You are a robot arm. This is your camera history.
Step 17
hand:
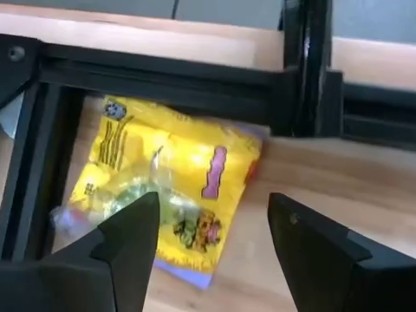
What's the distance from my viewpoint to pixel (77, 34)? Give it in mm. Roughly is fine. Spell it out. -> One hundred forty-three millimetres
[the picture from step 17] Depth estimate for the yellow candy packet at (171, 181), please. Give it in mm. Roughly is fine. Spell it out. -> One hundred twenty-eight millimetres
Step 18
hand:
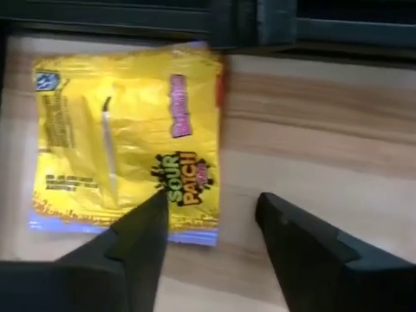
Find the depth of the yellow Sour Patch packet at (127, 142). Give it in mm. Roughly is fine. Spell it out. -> Ninety-four millimetres
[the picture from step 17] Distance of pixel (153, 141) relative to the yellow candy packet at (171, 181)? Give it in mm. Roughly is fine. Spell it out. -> Twenty millimetres
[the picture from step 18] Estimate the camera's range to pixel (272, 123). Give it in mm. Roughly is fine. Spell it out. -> Ninety-seven millimetres
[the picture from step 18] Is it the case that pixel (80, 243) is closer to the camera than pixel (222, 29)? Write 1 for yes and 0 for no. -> 0
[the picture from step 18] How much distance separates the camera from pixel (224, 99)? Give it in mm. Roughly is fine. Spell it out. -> Ninety-seven millimetres
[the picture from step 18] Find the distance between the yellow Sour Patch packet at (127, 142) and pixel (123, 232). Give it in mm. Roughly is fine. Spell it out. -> Thirty-five millimetres
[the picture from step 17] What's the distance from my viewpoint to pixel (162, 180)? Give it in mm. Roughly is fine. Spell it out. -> One hundred twenty-nine millimetres
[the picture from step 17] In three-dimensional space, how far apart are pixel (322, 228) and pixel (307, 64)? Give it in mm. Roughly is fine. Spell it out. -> Fifty-six millimetres
